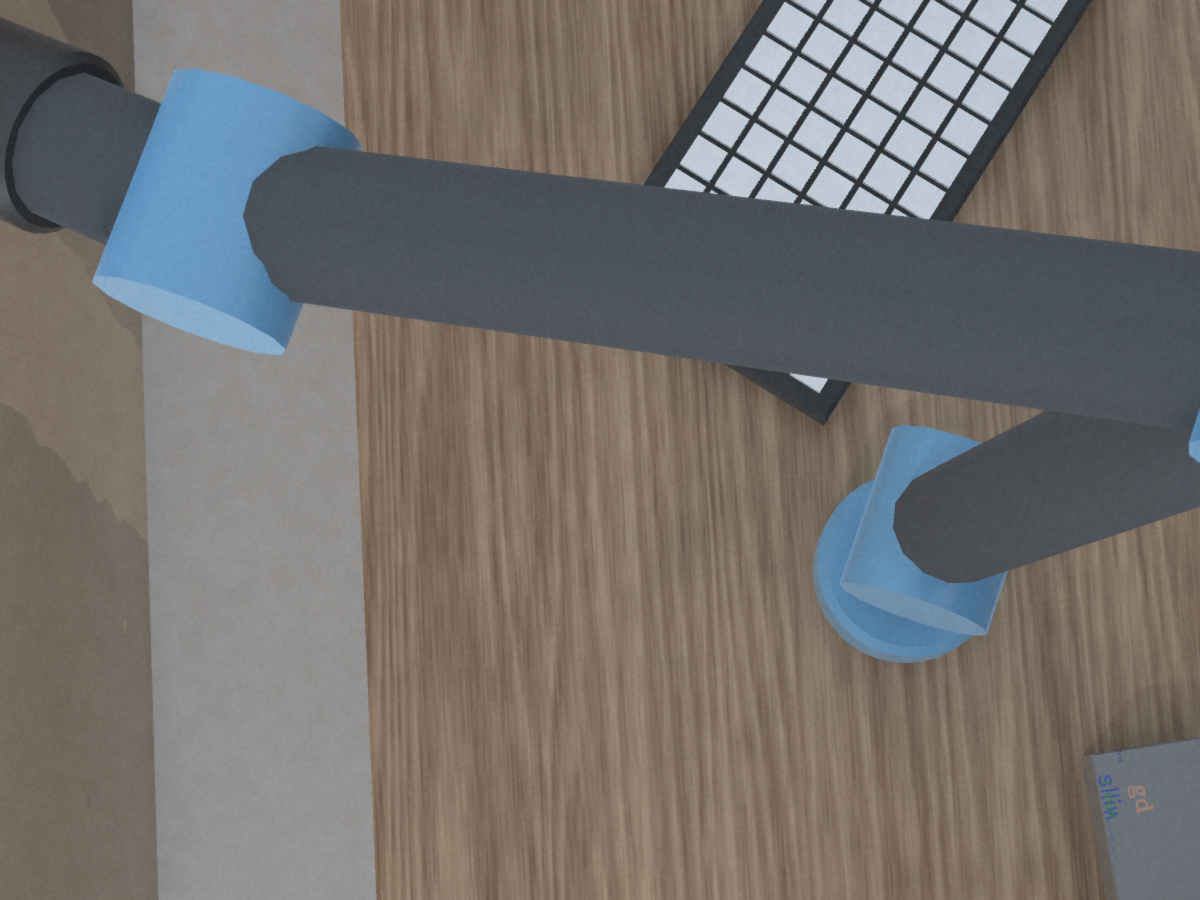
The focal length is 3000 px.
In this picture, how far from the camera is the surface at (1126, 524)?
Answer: around 3.2 feet
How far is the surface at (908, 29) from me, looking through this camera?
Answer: around 4.6 feet
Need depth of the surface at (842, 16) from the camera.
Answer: around 4.6 feet
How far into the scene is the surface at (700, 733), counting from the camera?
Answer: around 4.5 feet
